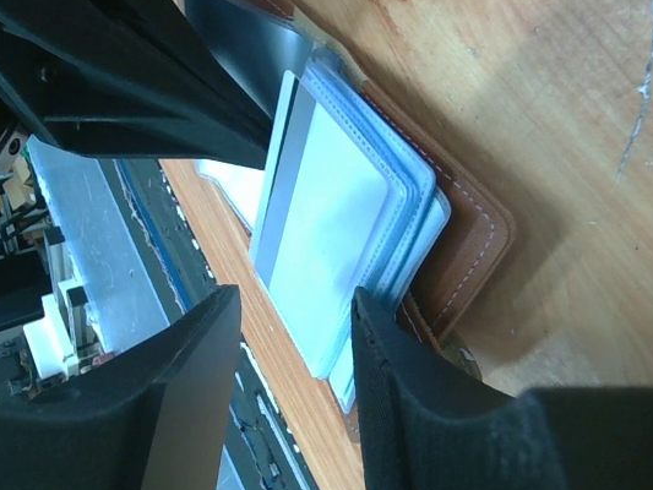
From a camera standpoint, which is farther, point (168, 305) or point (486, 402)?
point (168, 305)

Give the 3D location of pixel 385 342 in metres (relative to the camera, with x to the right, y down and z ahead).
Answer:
(0.011, 0.018, 0.101)

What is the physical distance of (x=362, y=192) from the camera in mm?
137

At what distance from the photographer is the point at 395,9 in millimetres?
133

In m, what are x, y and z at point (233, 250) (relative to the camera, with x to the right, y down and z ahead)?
(-0.047, 0.003, 0.267)

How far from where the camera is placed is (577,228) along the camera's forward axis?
111 mm

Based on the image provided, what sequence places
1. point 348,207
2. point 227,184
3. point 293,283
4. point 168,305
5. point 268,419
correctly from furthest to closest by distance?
point 168,305, point 268,419, point 227,184, point 293,283, point 348,207

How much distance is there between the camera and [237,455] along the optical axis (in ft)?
1.171

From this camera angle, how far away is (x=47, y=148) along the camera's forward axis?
2.300 feet

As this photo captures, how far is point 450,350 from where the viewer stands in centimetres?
14.5

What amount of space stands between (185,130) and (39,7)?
0.196ft

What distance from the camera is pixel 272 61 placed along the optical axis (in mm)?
167

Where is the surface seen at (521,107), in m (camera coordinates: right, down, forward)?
(0.042, -0.030, 0.113)

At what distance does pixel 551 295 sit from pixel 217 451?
0.272 feet

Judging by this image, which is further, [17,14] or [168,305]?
[168,305]

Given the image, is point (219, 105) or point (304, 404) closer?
point (219, 105)

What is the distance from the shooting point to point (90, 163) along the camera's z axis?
48.7 cm

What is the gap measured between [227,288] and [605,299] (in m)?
0.089

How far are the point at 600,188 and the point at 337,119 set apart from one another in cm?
6.5

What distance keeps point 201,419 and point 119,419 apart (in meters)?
0.042

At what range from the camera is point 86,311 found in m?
0.782

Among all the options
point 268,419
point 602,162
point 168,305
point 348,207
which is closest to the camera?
point 602,162

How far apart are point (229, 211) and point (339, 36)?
0.407 ft
